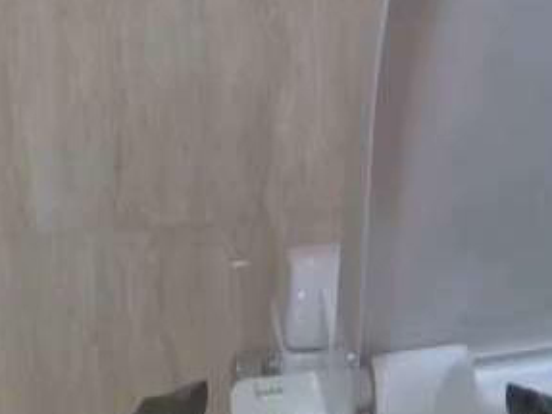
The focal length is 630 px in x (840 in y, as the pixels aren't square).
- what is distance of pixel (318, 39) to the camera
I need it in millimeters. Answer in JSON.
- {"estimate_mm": 832}
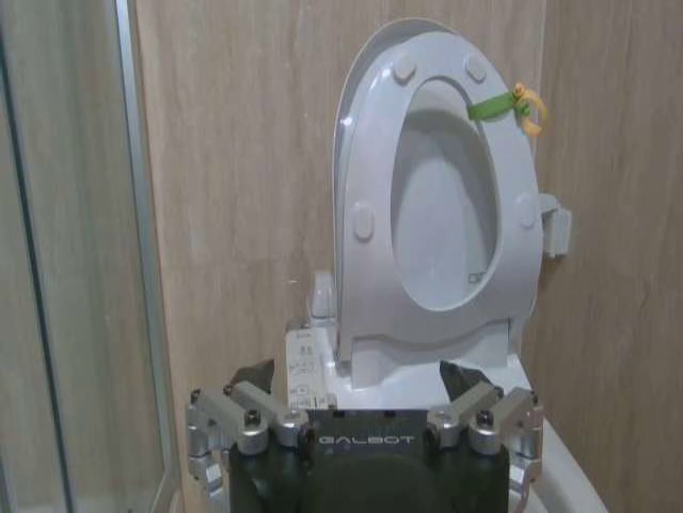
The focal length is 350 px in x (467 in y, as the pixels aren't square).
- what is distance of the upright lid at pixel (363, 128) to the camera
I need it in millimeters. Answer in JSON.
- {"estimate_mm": 579}
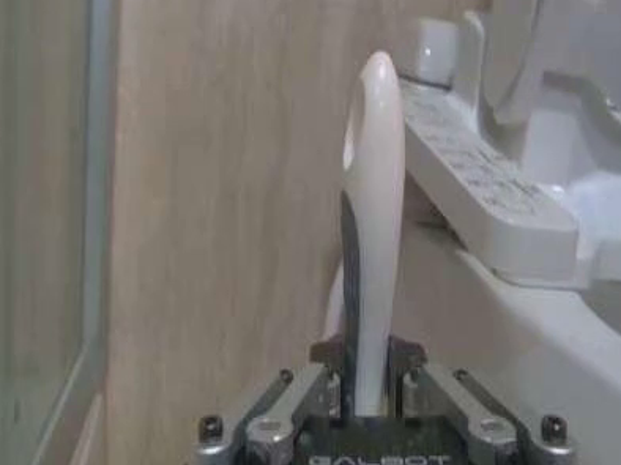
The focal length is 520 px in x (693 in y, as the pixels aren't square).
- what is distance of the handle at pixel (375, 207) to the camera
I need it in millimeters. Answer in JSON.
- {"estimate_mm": 189}
